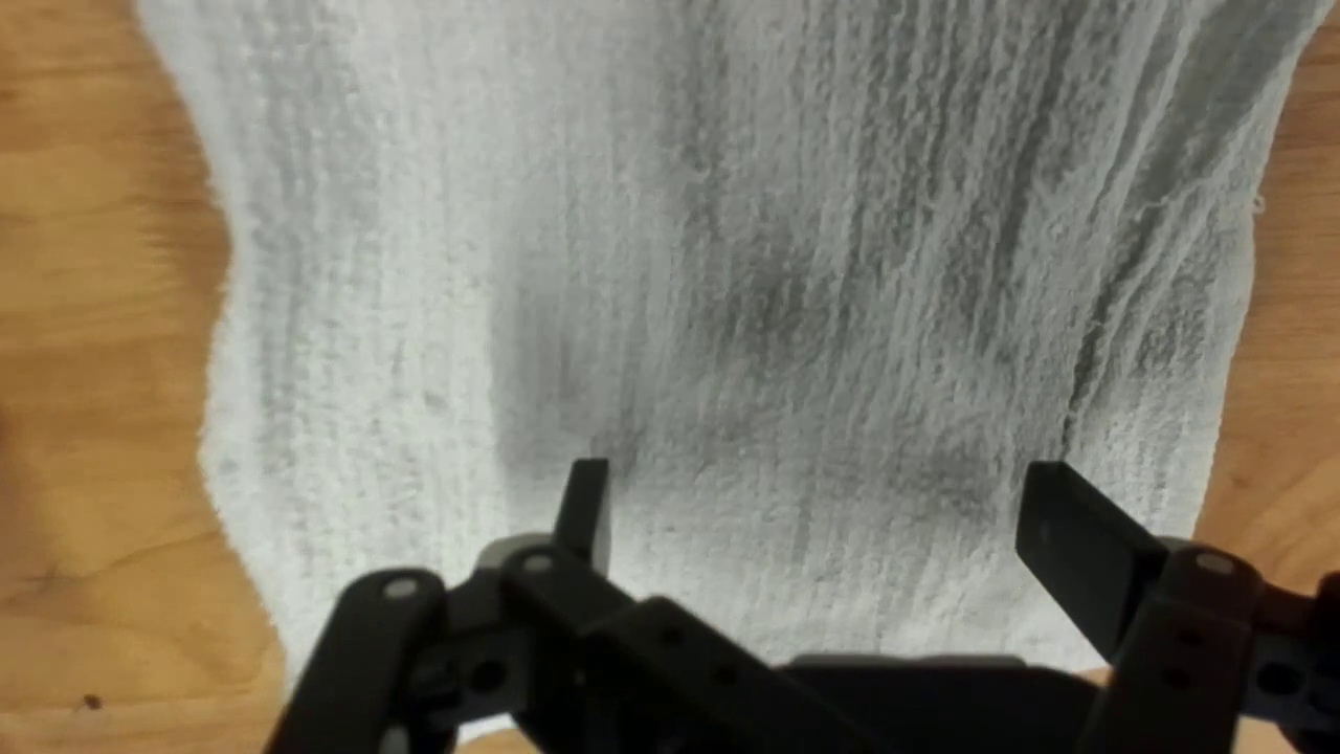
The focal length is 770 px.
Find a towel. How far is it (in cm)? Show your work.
Position in the image: (802, 252)
Opposite edges: (214, 340), (1235, 340)
Span in the image = 1235 - 214 = 1021 px
Actual span ≈ 22.8 cm
Distance from the camera = focal length * actual span / span in the image = 770 * 22.8 / 1021 = 17.2 cm
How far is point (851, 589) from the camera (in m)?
0.204
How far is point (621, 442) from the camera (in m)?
0.182
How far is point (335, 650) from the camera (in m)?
0.093
